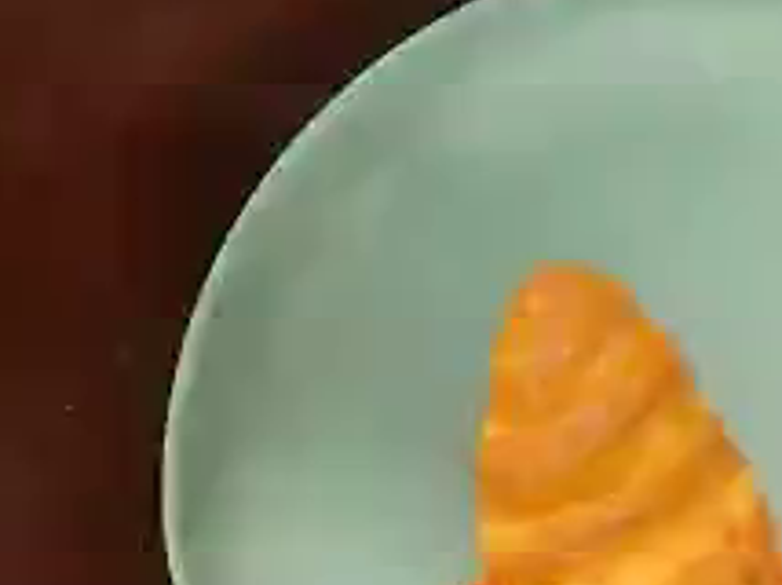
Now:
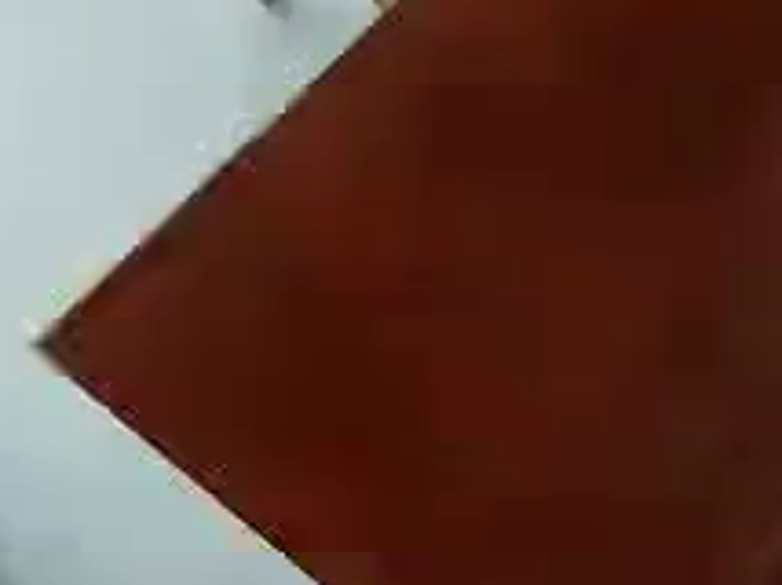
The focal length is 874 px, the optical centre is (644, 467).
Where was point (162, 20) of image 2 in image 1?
out of view
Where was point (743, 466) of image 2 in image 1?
out of view
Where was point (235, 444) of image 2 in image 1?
out of view
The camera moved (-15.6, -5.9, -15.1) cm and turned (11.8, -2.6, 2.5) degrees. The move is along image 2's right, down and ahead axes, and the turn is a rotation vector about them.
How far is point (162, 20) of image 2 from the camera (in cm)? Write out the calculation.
Same point in image 1: out of view, so can't triangulate
Depth by eye ≈ 88.5 cm
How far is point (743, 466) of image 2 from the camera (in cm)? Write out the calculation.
Same point in image 1: out of view, so can't triangulate
Depth by eye ≈ 34.2 cm
